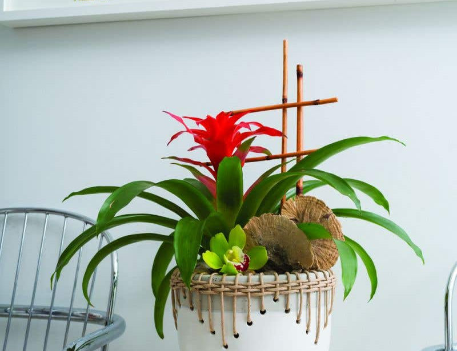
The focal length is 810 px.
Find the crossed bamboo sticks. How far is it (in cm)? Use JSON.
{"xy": [284, 118], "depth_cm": 116.8}
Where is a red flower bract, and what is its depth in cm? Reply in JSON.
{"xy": [224, 137], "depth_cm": 110.5}
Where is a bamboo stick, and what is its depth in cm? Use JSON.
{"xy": [284, 109], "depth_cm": 117.2}
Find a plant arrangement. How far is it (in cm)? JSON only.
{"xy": [242, 209], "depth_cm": 110.6}
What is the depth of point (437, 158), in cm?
147.6
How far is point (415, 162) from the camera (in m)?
1.483
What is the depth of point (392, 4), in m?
1.505
